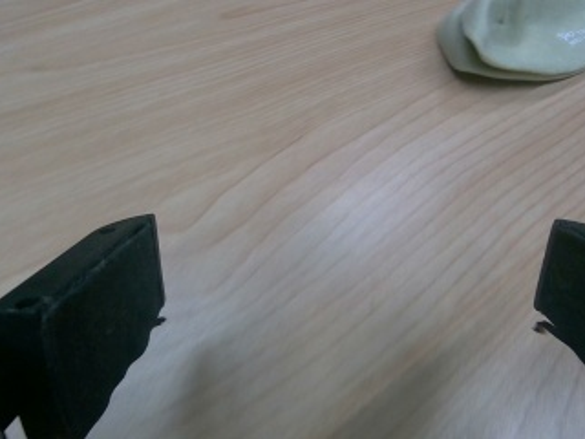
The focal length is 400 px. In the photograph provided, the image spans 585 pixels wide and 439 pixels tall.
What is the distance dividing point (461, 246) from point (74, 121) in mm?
159

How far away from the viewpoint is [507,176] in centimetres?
15.3

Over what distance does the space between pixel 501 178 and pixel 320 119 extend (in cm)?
7.7

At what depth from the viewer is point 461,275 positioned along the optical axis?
0.423ft

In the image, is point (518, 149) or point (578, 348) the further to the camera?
point (518, 149)

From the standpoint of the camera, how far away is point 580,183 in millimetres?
152

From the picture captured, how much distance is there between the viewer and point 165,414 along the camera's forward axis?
10.6 cm

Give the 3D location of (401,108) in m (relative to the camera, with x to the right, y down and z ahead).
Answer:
(0.048, -0.049, 0.174)

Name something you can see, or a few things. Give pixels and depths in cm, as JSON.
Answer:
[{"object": "sock", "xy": [547, 35], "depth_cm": 20.6}]

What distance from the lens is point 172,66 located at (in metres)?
0.187

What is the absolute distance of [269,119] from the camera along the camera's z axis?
168 millimetres

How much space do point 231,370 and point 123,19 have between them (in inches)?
7.41

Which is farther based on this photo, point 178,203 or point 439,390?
point 178,203

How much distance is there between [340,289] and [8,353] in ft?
0.287

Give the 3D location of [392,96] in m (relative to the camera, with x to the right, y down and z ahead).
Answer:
(0.046, -0.056, 0.179)

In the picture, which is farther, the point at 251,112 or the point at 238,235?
the point at 251,112

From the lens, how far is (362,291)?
12.5 cm

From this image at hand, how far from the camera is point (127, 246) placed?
77 millimetres
